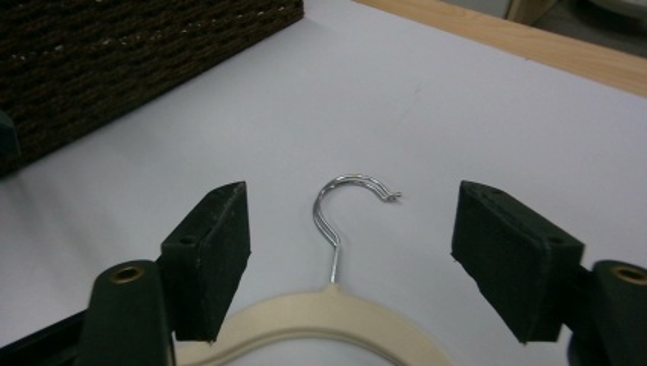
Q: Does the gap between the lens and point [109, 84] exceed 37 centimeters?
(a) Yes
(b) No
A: b
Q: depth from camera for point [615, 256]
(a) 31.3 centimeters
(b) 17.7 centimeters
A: b
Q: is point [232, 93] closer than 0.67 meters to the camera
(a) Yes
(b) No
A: a
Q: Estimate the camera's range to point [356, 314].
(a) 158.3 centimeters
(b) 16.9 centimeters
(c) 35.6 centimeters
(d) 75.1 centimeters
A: b
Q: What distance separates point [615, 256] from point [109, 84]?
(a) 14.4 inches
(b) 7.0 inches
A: a
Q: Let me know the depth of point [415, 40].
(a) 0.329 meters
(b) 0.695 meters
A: a
